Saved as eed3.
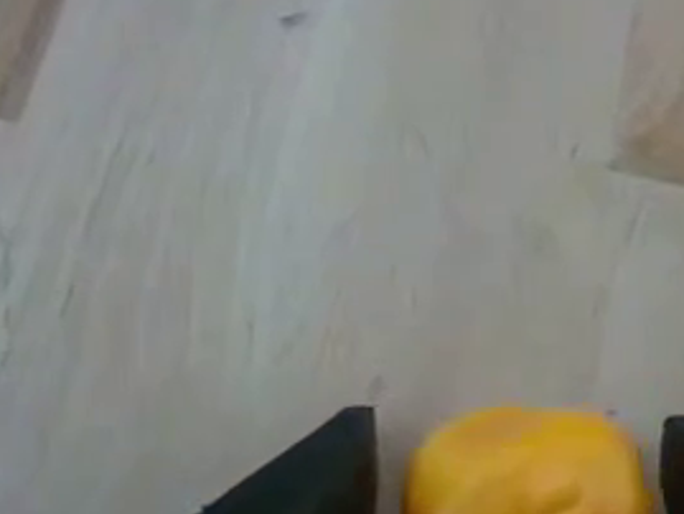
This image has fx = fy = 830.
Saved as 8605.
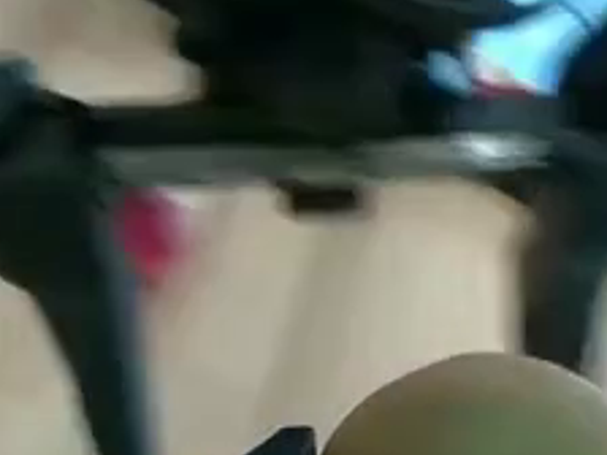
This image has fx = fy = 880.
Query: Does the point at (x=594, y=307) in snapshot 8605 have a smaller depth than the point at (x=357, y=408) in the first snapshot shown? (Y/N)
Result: N
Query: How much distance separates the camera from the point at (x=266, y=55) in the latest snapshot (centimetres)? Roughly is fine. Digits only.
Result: 18
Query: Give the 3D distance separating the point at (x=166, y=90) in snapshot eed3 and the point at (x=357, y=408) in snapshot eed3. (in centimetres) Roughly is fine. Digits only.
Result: 6
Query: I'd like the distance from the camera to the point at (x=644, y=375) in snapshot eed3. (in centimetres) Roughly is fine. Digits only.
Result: 11
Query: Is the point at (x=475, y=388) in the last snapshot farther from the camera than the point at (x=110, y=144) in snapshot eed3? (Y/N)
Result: N
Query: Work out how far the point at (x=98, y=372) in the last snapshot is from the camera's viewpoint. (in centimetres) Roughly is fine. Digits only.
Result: 17
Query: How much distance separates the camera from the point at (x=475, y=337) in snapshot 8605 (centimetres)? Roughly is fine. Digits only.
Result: 54
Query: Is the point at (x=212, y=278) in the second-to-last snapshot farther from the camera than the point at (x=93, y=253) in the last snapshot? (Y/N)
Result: N
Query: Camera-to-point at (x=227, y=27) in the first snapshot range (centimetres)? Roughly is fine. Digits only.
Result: 13
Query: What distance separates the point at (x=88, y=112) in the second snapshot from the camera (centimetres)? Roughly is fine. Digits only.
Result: 18
